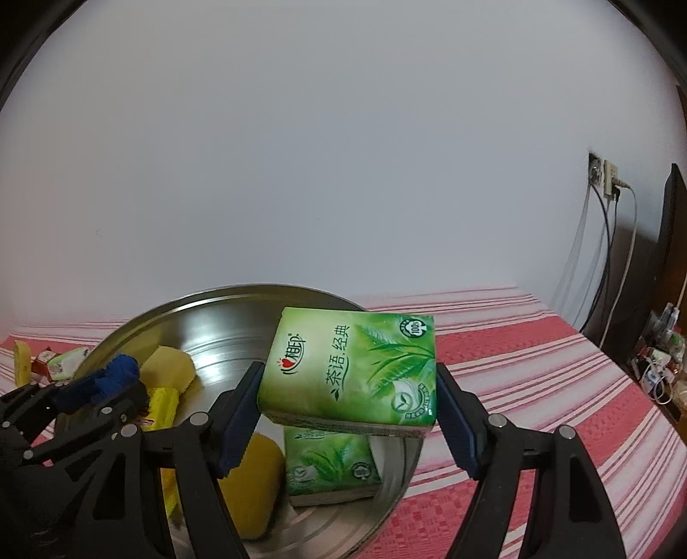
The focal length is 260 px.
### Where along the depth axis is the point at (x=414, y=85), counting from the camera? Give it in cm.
Maybe 25.9 cm.

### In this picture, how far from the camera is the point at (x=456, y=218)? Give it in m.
It's about 0.357 m away.

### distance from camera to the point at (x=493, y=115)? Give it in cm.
The depth is 28.5 cm.

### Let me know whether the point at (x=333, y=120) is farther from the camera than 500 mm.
no

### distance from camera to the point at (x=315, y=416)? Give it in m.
It's about 0.092 m away.

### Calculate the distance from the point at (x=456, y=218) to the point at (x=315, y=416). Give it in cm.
About 35.5 cm, straight-line.

